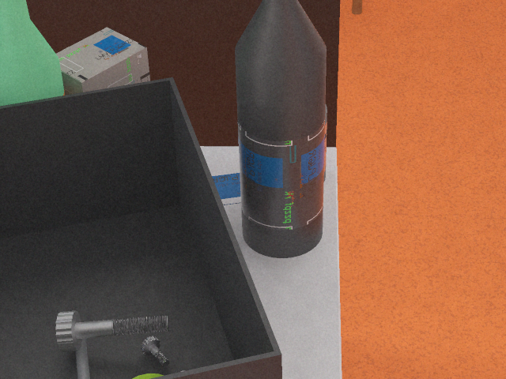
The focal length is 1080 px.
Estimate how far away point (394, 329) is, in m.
2.05
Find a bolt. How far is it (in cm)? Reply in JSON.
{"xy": [153, 349], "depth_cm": 103.3}
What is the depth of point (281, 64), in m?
1.00
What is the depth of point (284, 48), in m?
1.00
